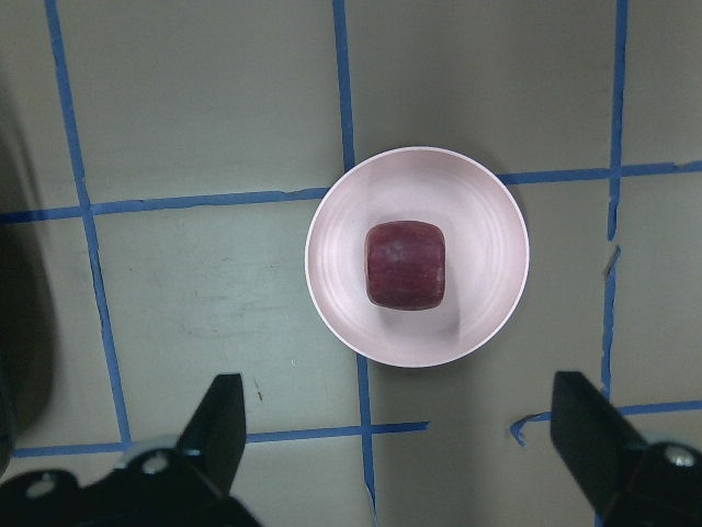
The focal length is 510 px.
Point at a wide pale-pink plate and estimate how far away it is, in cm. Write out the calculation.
Position in the image: (488, 265)
Edges: (315, 307), (518, 206)
Size in the image = sqrt((518 - 315)^2 + (307 - 206)^2) = 227 px
Real size: about 19.4 cm
Distance = focal length * real size / size in the image = 510 * 19.4 / 227 = 43.6 cm
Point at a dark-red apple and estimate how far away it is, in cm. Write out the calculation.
Position in the image: (406, 265)
Edges: (405, 221), (405, 310)
Size in the image = 310 - 221 = 89 px
Real size: about 7.1 cm
Distance = focal length * real size / size in the image = 510 * 7.1 / 89 = 40.7 cm
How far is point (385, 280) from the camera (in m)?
0.40
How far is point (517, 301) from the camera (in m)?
0.45
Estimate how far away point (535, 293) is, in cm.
48.1
